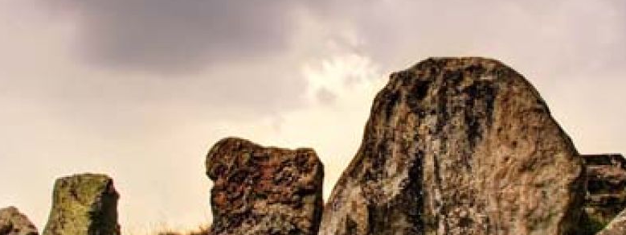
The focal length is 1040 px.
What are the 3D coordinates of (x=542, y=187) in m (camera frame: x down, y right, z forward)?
(1.32, 4.36, 19.62)

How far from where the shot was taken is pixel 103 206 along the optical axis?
28786 millimetres

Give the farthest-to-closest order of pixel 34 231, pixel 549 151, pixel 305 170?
1. pixel 34 231
2. pixel 305 170
3. pixel 549 151

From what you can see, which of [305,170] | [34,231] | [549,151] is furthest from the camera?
[34,231]

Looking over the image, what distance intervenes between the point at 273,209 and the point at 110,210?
6863 mm

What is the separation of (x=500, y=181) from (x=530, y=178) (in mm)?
665

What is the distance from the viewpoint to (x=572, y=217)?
19.5 meters

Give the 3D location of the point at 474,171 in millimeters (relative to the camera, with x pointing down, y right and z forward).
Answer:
(1071, 3239, 20803)

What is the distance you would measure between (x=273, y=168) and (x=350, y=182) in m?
3.50

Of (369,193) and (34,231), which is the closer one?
(369,193)

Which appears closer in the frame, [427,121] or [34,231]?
[427,121]

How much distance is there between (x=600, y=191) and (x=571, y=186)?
11965 millimetres

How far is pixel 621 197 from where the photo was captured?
29706mm

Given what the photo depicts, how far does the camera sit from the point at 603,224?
24.3 meters

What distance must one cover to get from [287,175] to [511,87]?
246 inches

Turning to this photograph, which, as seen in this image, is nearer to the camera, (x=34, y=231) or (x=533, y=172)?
(x=533, y=172)

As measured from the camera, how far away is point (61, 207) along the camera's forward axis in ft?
96.2

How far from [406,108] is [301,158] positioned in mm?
3660

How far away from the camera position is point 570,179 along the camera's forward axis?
1942 centimetres

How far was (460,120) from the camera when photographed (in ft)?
69.9

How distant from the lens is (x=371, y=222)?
69.7 ft

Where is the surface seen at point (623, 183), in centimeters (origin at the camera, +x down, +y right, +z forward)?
(198, 941, 3121)

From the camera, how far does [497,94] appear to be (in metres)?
21.0
